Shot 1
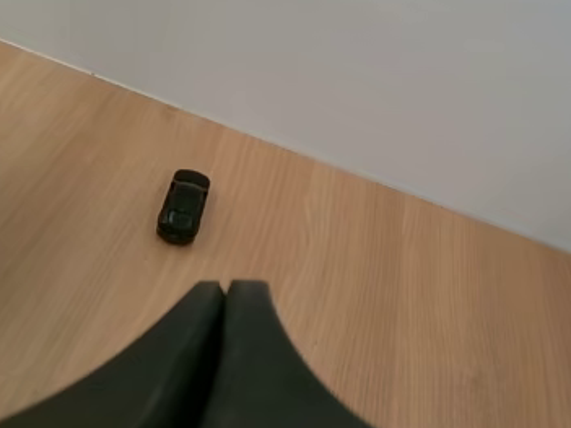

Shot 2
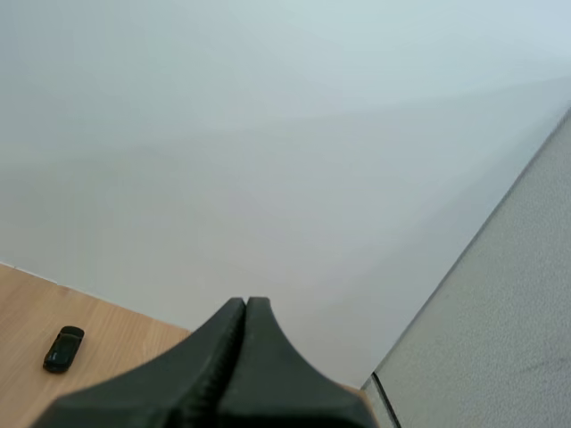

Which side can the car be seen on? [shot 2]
Left
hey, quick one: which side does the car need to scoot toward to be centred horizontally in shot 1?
Right
